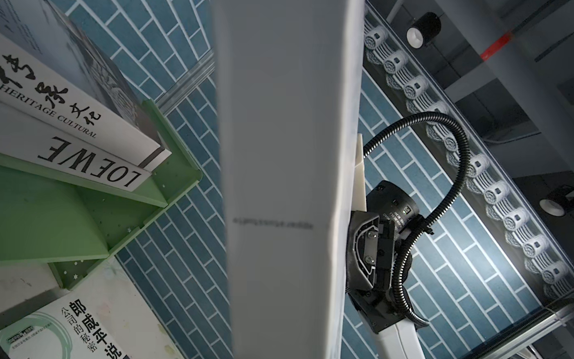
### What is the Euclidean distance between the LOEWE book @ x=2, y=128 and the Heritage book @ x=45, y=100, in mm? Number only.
37

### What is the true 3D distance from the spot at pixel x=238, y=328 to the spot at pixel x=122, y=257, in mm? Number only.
863

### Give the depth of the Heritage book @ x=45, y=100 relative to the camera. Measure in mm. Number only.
197

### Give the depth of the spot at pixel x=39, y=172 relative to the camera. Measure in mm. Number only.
230

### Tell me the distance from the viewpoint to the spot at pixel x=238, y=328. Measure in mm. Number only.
66

